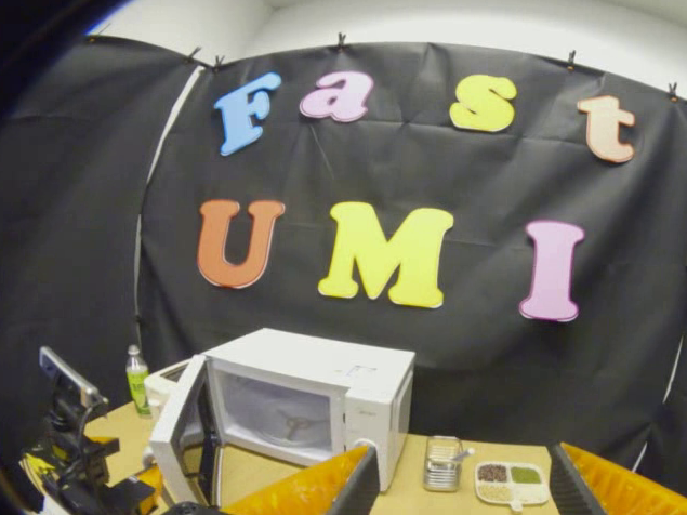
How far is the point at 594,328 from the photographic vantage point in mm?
749

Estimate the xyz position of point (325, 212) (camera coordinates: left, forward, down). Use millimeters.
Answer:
(60, 1038, -153)

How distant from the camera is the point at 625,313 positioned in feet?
2.35

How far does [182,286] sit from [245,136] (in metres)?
0.63

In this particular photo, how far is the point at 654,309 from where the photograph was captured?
2.224ft

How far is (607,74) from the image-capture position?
84.1 cm

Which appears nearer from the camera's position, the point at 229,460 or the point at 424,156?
the point at 229,460

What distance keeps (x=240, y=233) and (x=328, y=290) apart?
0.39m

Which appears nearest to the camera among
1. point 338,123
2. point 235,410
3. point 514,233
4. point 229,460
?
point 229,460

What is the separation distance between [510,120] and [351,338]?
35.87 inches

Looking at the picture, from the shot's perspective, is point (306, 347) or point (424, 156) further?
point (424, 156)

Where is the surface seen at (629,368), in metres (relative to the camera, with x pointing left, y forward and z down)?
(-0.801, 0.681, 0.340)

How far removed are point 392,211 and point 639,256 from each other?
29.79 inches

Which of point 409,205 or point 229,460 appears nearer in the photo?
point 229,460

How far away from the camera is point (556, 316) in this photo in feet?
2.60

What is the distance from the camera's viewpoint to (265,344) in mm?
818

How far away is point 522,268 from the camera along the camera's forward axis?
0.85m

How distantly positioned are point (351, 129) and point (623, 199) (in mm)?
868

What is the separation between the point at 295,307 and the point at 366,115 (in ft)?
2.34

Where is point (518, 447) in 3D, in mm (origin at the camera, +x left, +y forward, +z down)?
(-417, 659, 544)

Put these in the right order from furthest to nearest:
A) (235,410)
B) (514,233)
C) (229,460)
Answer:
1. (514,233)
2. (235,410)
3. (229,460)

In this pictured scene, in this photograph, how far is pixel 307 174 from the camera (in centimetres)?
107.4

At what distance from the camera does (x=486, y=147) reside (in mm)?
936
